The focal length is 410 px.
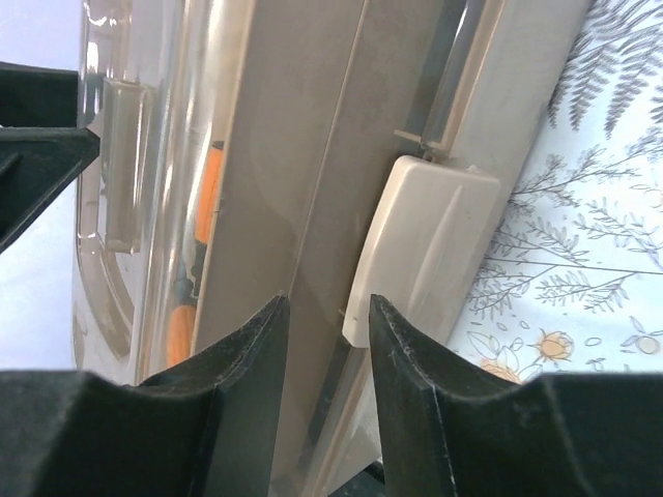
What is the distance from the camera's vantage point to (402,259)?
0.601ft

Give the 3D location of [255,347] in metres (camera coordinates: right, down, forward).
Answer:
(-0.018, 0.022, 0.093)

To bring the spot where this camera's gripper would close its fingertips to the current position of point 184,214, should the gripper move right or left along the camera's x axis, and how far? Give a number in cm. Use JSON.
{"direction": "left", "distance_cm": 5.3}

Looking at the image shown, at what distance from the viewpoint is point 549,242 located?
0.248 m

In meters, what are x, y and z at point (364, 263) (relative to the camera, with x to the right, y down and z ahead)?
(0.014, 0.005, 0.180)

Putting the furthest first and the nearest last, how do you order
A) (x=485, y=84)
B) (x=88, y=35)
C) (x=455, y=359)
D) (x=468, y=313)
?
1. (x=468, y=313)
2. (x=88, y=35)
3. (x=485, y=84)
4. (x=455, y=359)

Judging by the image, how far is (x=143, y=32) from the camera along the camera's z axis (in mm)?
164

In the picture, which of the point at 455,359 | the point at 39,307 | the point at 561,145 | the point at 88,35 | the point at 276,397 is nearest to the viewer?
the point at 455,359

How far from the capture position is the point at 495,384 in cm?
7.4

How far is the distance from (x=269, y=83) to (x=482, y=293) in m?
0.213

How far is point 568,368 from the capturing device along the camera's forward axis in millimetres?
243

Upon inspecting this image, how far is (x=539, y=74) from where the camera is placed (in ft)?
0.692

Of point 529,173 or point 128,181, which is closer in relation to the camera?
point 128,181

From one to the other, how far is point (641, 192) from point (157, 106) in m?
0.239

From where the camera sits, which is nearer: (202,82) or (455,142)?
(202,82)

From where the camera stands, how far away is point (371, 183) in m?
0.172

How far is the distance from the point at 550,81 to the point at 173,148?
20.4cm

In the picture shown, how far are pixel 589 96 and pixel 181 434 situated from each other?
0.266 metres

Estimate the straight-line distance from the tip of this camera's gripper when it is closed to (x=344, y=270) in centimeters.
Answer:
4.0

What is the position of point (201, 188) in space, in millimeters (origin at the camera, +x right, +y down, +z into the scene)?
(-47, -23, 145)

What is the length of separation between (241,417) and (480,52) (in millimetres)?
169

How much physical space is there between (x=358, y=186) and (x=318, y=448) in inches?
6.80

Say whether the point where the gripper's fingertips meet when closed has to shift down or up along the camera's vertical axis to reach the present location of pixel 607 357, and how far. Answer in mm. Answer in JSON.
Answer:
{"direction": "down", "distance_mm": 39}

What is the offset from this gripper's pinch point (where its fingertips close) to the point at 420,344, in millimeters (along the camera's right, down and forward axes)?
(22, 2, -53)

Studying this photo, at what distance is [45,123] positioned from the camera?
268mm

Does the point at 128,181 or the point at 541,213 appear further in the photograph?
the point at 541,213

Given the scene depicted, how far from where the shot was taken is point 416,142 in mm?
176
